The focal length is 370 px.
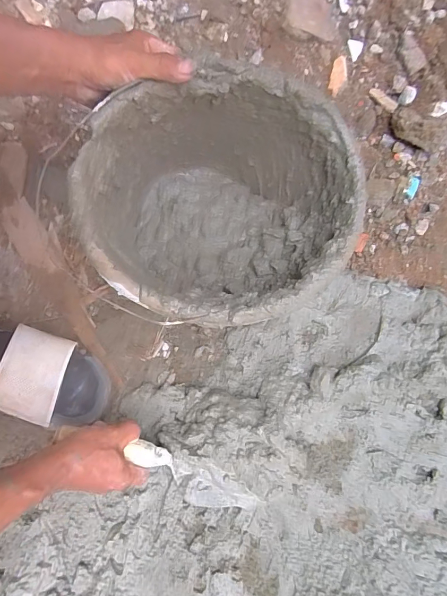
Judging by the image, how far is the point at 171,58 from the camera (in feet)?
1.094

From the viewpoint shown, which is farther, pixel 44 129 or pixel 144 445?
pixel 44 129

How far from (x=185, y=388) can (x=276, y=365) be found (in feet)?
0.438

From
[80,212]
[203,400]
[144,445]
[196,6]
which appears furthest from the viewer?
[196,6]

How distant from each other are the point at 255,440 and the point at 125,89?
41.3cm

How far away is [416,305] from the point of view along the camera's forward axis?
550mm

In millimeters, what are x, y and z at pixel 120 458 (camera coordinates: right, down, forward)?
(-113, 175, 406)

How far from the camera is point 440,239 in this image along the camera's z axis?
1.913 feet

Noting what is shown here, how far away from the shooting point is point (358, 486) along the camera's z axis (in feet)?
1.655

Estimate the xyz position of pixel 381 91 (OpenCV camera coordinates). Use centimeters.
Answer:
(26.2, -34.2, 61.8)

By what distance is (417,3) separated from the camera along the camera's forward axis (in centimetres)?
64.1

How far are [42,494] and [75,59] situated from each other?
0.391 metres

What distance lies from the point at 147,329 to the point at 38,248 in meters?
0.191

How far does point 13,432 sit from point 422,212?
671 mm

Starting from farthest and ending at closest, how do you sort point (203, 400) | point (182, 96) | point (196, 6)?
point (196, 6), point (203, 400), point (182, 96)

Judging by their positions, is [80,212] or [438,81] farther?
[438,81]

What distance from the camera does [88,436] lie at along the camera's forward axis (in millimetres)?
391

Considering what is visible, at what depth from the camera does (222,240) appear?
1.619 ft

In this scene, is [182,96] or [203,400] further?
[203,400]

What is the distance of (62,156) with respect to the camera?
0.527m

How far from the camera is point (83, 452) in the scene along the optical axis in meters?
0.378

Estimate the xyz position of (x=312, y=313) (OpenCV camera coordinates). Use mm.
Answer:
(132, 23, 552)

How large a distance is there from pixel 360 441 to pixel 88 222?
1.475 feet
